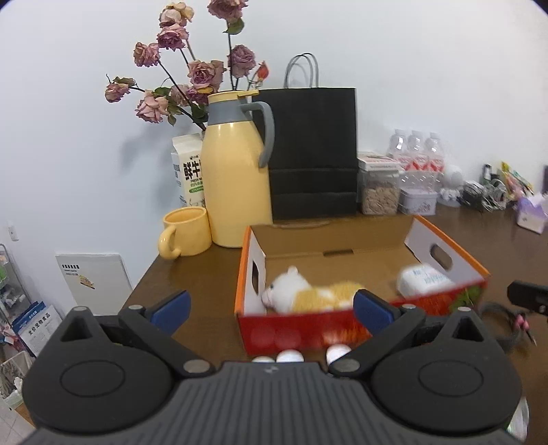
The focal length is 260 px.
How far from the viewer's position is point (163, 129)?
67.8 centimetres

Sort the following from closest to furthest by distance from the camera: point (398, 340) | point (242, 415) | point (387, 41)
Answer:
point (242, 415) < point (398, 340) < point (387, 41)

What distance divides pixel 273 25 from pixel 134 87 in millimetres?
409

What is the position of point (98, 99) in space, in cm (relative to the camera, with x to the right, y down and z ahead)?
(-58.0, -43.1, 62.7)

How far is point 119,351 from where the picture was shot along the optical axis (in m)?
0.057

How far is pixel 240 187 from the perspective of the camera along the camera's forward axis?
485mm

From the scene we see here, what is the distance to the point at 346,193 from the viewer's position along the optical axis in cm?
62.8

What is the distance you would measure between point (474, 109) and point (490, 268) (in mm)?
609

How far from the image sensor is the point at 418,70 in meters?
0.578

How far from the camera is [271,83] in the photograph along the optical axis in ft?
2.041

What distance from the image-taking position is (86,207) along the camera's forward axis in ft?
2.563

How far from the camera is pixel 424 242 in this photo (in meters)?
0.413

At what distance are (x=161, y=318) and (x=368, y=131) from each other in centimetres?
73.2

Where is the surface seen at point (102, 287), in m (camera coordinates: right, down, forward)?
(-0.739, 0.256, 0.917)

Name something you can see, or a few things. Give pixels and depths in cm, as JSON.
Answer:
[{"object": "open cardboard box", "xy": [442, 240], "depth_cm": 36.4}, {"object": "yellow mug", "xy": [187, 231], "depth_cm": 48.9}, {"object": "black paper bag", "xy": [313, 154], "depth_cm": 60.1}, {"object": "yellow thermos", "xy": [236, 185], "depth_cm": 48.1}, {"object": "white cotton-bud pack", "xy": [423, 279], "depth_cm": 30.7}]

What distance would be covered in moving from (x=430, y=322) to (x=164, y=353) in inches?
3.72

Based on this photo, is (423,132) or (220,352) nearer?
(220,352)

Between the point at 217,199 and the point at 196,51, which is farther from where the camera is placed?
the point at 196,51
